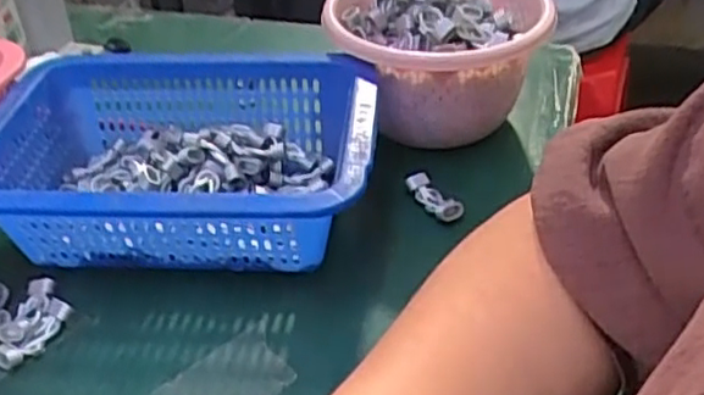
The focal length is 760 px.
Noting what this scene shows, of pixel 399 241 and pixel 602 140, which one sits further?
pixel 399 241

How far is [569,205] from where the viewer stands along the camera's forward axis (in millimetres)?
307

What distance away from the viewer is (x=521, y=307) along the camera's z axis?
296 millimetres

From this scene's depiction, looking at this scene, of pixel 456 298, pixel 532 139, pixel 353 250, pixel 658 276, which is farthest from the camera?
pixel 532 139

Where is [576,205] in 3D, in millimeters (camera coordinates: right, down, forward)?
(89, 3, 304)

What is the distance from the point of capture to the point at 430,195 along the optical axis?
0.47 meters

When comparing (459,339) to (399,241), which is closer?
(459,339)

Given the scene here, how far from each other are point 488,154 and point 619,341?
0.778 feet

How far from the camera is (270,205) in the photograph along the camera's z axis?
1.184 feet

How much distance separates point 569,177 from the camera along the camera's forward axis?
1.040 feet

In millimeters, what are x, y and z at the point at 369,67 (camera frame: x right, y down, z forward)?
(10, -77, 449)

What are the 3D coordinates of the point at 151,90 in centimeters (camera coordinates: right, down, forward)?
(-12.6, -6.7, 47.9)

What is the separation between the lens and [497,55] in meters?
0.46

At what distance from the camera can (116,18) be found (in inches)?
25.82

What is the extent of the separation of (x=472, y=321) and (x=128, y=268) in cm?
21.7

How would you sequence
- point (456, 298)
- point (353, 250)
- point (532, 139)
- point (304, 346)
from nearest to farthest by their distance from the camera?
point (456, 298) < point (304, 346) < point (353, 250) < point (532, 139)

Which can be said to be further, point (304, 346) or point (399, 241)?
point (399, 241)

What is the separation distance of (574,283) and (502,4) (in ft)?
0.87

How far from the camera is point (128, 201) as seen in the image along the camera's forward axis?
36.9cm

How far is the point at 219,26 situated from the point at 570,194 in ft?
1.42

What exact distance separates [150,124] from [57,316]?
0.466 ft

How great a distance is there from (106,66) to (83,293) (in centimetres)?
14.5

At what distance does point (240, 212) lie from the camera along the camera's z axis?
36.2cm
